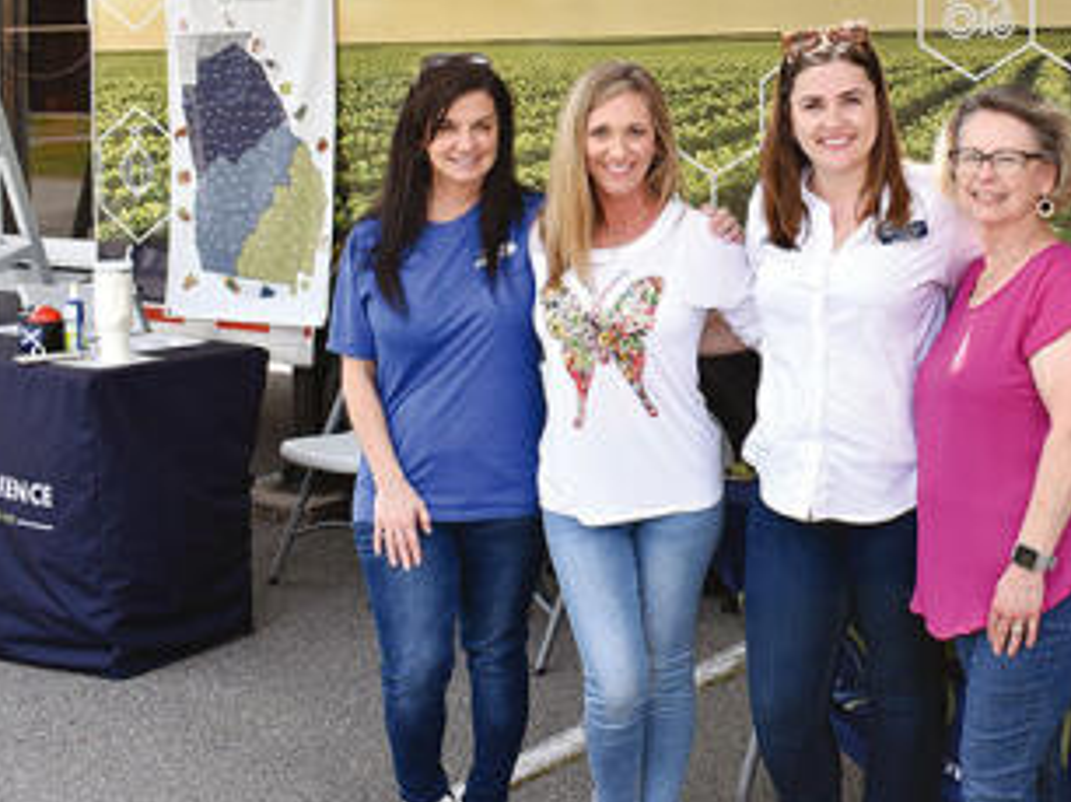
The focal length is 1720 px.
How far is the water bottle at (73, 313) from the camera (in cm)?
406.1
